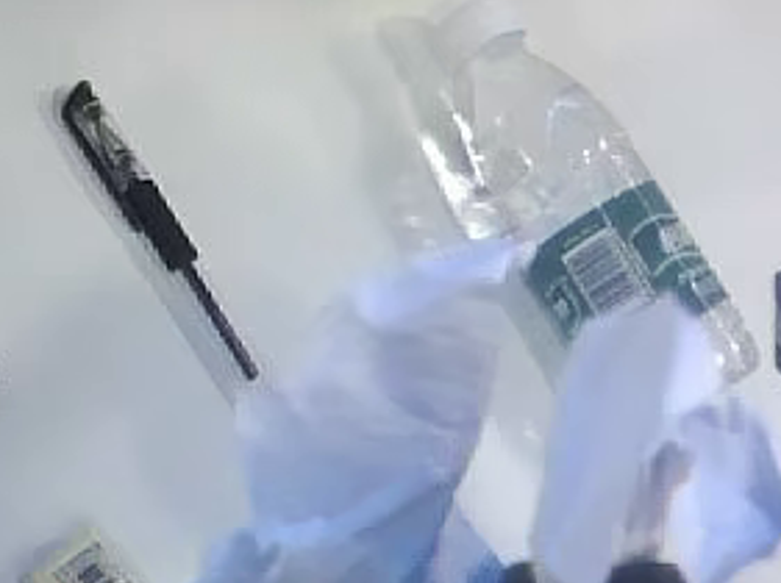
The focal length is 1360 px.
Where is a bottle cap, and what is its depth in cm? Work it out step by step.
Location: (471, 29)
Edges: (438, 49), (514, 9)
Size in pixels = √((514 - 438)² + (49 - 9)²) = 86 px
True size ≈ 3.4 cm
Distance from the camera = focal length × true size / size in pixels = 1360 × 3.4 / 86 = 53.8 cm
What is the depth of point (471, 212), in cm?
52.0
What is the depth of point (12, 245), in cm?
40.7
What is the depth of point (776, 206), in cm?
63.8
